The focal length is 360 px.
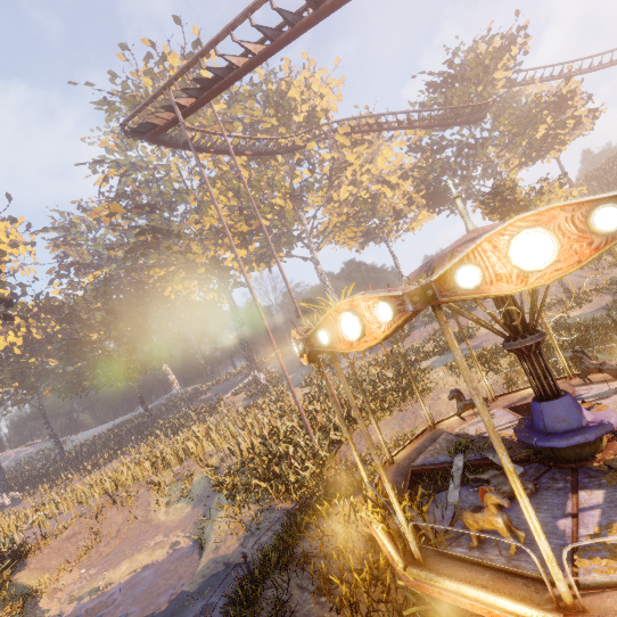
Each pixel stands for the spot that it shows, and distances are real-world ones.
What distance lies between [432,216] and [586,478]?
163 ft

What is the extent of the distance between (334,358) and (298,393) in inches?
972

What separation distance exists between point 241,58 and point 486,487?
1575cm

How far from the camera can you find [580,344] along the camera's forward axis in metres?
13.3

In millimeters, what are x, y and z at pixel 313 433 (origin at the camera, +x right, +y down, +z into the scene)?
(178, 5098, 14672)

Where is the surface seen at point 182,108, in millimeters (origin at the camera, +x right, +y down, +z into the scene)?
(-5878, -9235, 16987)

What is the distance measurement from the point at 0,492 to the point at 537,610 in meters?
51.9

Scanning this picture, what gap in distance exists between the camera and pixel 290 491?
11990 millimetres

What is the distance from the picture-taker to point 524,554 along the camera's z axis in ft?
15.5

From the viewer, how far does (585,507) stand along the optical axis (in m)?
5.16

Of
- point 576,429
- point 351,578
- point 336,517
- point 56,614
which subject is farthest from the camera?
point 56,614

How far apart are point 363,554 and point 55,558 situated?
15.3 meters

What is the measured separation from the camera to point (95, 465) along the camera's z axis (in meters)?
38.4

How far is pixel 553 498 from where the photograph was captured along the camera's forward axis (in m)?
5.62

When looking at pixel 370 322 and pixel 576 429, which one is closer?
pixel 370 322

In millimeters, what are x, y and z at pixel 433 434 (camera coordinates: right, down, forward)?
(3297, 3372, 9746)

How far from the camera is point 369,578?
632 cm

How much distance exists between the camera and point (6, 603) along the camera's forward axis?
482 inches

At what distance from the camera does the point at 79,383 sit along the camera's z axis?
1538 inches

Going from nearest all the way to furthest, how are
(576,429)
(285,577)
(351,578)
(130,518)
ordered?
(576,429)
(351,578)
(285,577)
(130,518)

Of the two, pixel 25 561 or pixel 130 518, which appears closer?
pixel 25 561

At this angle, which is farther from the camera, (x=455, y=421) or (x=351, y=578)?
(x=455, y=421)

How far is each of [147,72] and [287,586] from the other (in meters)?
51.7
